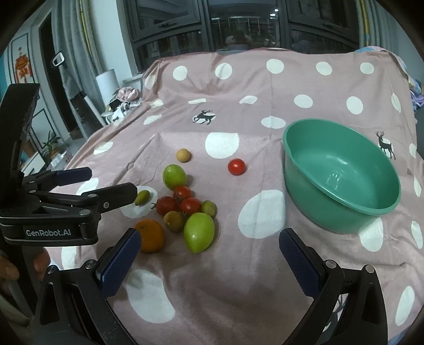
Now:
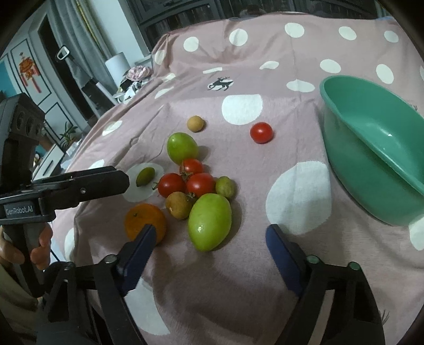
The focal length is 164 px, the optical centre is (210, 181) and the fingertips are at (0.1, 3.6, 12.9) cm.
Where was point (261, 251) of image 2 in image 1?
[236, 252]
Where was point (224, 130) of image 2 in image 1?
[208, 162]
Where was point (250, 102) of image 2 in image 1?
[229, 140]
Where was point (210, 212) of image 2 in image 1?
[199, 225]
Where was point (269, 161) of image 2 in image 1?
[242, 189]
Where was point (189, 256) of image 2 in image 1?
[184, 257]
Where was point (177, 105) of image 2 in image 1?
[167, 136]
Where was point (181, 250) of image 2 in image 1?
[178, 253]
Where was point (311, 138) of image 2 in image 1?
[275, 172]
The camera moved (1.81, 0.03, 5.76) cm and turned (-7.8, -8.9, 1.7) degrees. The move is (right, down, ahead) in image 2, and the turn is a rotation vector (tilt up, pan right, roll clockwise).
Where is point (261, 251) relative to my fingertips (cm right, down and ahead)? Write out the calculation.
In image 1: (236, 252)
Lens distortion: large, but it mostly cancels out here
Corrected for the turn = (236, 252) rotated by (7.8, 8.9, -1.7) degrees = (263, 228)
Shift in y = 228 - 251 = -23 px
Pixels from centre = 228 - 181 = 47 px
Depth = (focal length * move down - pixels from centre * move ahead) / shift = (164 * 0.03 - 47 * 5.76) / (-23) = (4.92 - 270.72) / (-23) = -265.8 / (-23) = 11.6 cm
Right of the camera ~ 4.0 cm
Down from the camera ~ 5.5 cm
Offset = (right, down, depth) - fingertips = (4.0, 5.5, 11.6) - (0.1, 3.6, 12.9) = (3.9, 1.9, -1.3) cm
Between the fingers? maybe
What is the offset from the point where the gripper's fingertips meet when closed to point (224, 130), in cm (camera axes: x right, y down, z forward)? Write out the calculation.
In image 1: (208, 162)
Lens distortion: small
Corrected for the turn = (208, 162) rotated by (7.8, 8.9, -1.7) degrees = (233, 138)
Shift in x = 233 - 224 = 9 px, too small to triangulate
Depth ~ 24.2 cm
Right of the camera ~ 2.2 cm
Down from the camera ~ -7.8 cm
Offset = (right, down, depth) - fingertips = (2.2, -7.8, 24.2) - (0.1, 3.6, 12.9) = (2.1, -11.4, 11.3) cm
Between the fingers? no
